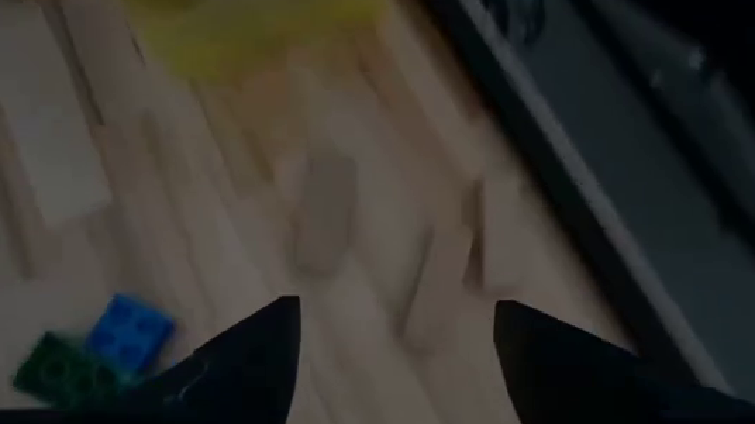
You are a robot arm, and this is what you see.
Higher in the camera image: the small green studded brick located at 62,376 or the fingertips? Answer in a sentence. The fingertips are higher in the camera image.
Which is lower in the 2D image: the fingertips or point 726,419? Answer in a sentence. Point 726,419 is lower in the 2D image.
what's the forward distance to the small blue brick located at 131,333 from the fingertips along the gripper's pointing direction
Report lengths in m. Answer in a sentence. In the pointing direction, the distance still to close between the jaws and the small blue brick located at 131,333 is 0.115 m.
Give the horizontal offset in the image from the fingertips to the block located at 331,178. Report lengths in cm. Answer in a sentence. The arm's lateral step to align the jaws with the block located at 331,178 is 2.8 cm left.
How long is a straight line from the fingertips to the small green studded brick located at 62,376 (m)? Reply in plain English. Straight-line range from the fingertips to the small green studded brick located at 62,376: 0.212 m.
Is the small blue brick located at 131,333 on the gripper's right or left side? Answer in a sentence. The small blue brick located at 131,333 is positioned to the gripper's left.
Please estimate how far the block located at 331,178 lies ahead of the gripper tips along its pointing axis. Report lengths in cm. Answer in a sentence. The forward offset of the block located at 331,178 from the gripper's fingertips along the gripper's pointing direction is 18.7 cm.
